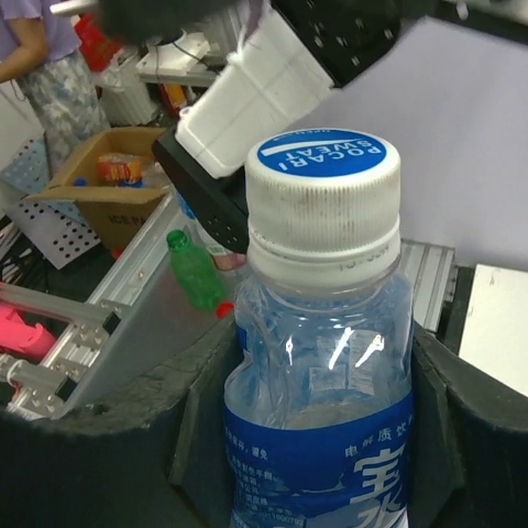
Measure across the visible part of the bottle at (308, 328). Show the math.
True size ≈ 3.8 cm
Edge pixels: (238, 328), (411, 328)
Size in the image = 411 - 238 = 173 px
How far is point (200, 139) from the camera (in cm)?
36.2
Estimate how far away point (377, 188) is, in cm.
8.2
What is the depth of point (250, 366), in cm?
10.0
